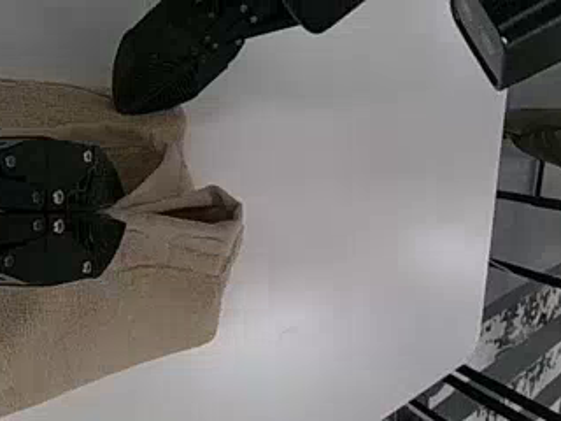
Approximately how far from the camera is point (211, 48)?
0.229m

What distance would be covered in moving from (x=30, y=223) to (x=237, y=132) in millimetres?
220

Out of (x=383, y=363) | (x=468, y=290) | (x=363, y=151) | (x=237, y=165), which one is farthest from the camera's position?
(x=468, y=290)

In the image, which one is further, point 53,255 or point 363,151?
point 363,151

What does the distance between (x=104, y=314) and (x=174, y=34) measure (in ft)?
0.634

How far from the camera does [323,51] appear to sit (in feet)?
1.226

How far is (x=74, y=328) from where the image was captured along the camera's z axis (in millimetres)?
250

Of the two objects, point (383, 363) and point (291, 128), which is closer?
point (291, 128)

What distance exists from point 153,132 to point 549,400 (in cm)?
485.6

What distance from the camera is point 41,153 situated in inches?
5.50

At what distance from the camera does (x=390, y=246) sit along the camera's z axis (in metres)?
0.498

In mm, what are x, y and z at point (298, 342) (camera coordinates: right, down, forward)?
(20, 150, 434)

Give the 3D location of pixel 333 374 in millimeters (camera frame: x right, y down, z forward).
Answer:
(66, 206, 484)

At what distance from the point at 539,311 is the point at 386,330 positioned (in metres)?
3.369

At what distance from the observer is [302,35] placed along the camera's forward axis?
1.165 feet

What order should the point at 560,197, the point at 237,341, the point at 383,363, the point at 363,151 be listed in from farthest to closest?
1. the point at 560,197
2. the point at 383,363
3. the point at 363,151
4. the point at 237,341

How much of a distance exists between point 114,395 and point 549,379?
14.933ft

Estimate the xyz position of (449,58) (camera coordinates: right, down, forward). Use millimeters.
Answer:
(212, -192, 493)

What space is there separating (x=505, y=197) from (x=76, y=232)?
6.399 feet

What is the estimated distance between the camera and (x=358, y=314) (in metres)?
0.489

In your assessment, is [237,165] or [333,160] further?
[333,160]

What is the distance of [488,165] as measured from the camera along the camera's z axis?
60.3cm

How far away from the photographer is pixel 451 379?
217.6 centimetres
